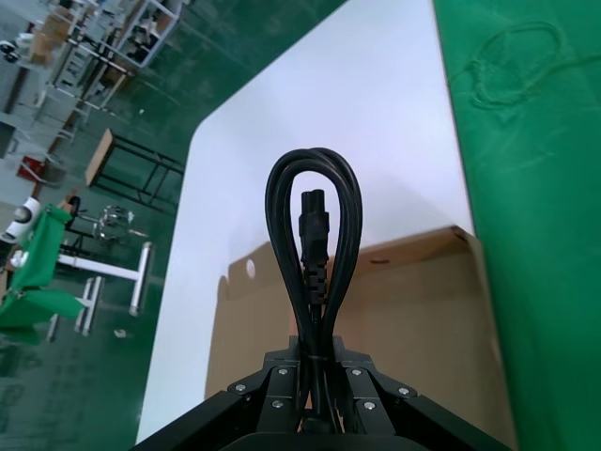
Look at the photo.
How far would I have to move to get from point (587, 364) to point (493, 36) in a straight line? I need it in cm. I'd say 29.8 centimetres.
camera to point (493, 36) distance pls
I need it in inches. Around 14.0 inches.
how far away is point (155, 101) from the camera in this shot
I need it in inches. Around 137.4 inches.
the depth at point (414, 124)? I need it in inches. The camera is 15.4 inches from point (414, 124).
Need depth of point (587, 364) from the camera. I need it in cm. Somewhere near 23.8 centimetres.
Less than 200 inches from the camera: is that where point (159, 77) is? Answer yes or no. Yes.
